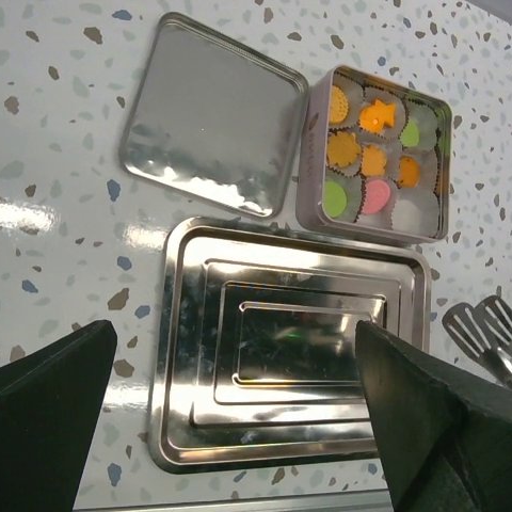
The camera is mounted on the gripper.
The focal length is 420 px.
Suppose the image is mirrored across its vertical midline. Is the orange cookie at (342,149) then right or left of centre?
=> left
To move the orange cookie toward the frame edge it is already nearest, should the wrist yaw right or left?
=> left
